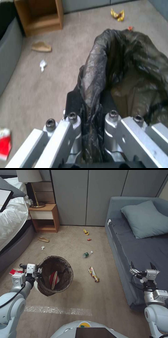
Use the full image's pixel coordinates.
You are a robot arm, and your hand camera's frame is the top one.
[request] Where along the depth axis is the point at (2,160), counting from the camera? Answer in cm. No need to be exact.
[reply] The depth is 50 cm.
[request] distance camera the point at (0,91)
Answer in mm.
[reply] 711 mm or so.
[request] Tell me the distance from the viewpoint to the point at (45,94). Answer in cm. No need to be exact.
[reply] Roughly 71 cm.
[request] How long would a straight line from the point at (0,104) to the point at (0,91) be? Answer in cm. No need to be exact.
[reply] Straight line: 6 cm.
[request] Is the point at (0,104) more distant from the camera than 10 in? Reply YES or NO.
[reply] YES
